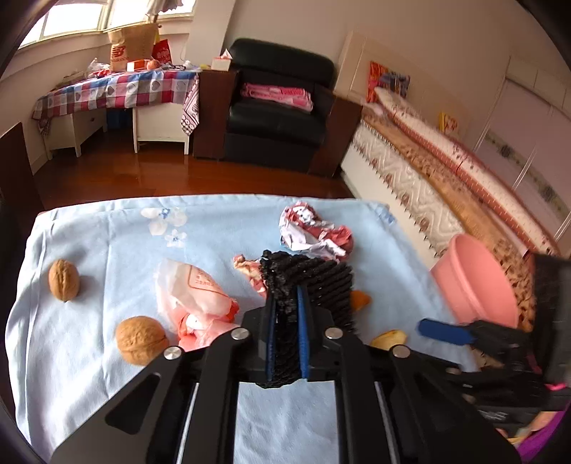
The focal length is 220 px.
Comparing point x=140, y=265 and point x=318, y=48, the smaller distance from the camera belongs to point x=140, y=265.
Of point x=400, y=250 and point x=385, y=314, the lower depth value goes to point x=385, y=314.
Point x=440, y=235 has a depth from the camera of 0.652 metres.
